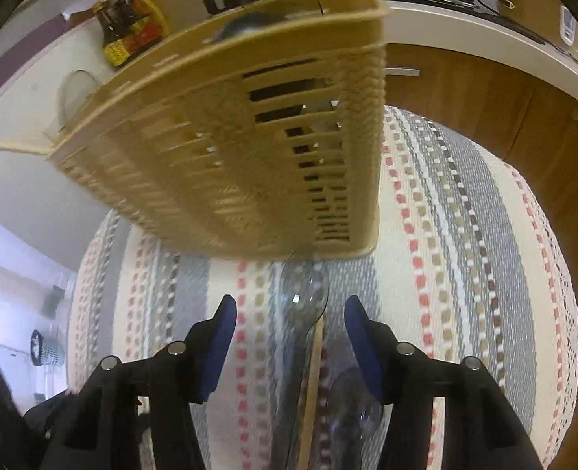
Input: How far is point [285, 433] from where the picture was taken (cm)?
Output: 12.0 cm
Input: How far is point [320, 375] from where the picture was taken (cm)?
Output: 13.4 cm
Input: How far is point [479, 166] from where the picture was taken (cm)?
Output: 15.9 cm
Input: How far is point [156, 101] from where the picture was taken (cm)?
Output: 5.7 cm
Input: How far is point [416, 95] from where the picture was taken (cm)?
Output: 27.3 cm
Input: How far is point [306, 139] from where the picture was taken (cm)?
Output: 7.5 cm
